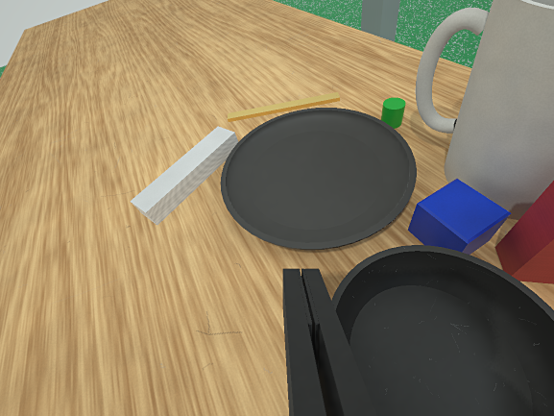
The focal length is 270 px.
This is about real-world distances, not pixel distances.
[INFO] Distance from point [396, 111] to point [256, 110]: 5.4 in
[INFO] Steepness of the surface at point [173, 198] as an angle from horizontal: 90°
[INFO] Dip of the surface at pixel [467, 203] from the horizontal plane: 0°
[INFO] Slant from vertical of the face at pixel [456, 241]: 1°
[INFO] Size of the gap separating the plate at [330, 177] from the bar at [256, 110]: 1.0 in
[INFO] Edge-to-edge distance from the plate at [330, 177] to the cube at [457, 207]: 0.3 in
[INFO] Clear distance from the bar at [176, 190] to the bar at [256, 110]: 1.2 in
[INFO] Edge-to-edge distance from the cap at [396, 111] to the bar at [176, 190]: 5.2 in
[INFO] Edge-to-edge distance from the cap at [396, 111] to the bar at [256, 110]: 2.0 in
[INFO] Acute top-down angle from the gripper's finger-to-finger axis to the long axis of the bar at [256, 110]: 2°
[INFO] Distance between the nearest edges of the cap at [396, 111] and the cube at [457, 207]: 3.4 in
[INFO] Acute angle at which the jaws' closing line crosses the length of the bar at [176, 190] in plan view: 53°
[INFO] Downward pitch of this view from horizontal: 53°
